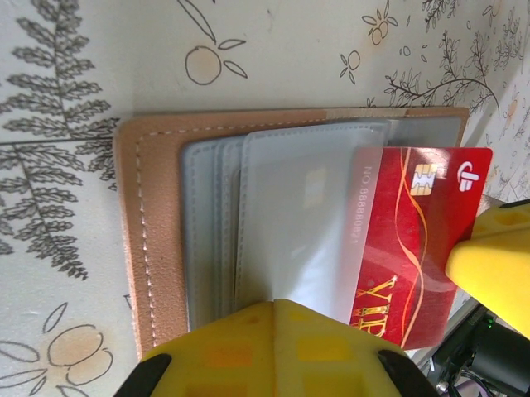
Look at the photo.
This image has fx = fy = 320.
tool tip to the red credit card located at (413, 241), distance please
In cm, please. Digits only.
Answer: 5.9
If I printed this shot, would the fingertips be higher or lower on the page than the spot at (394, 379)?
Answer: higher
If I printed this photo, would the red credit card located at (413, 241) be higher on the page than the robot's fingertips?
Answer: yes
